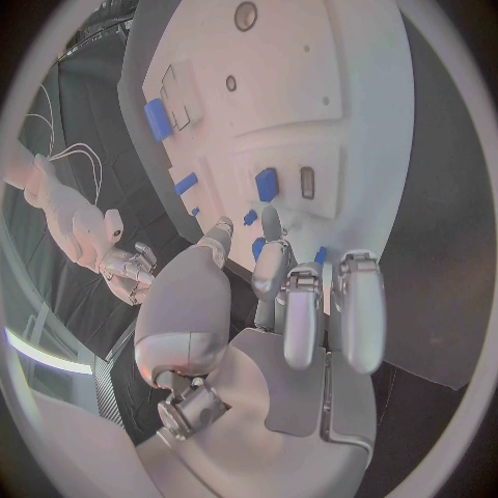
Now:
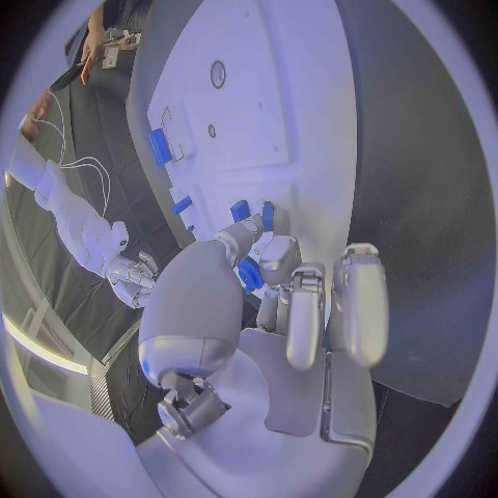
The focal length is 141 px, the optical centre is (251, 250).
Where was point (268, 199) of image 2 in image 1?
[307, 164]
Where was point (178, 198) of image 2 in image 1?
[180, 177]
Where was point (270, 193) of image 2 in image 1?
[311, 156]
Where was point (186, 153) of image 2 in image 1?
[192, 117]
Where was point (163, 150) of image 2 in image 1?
[162, 123]
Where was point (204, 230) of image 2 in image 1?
[212, 212]
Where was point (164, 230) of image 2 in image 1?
[162, 220]
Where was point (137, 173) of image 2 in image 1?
[131, 162]
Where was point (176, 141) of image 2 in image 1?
[181, 105]
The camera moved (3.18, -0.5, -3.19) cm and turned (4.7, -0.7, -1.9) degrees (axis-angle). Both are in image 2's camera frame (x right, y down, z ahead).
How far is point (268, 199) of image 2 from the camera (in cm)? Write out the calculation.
Match in image 1: (307, 164)
Lens distortion: too large to triangulate
Estimated depth ≈ 13.8 cm
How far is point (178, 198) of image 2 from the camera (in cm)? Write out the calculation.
Match in image 1: (180, 177)
Lens distortion: too large to triangulate
Estimated depth ≈ 31.6 cm
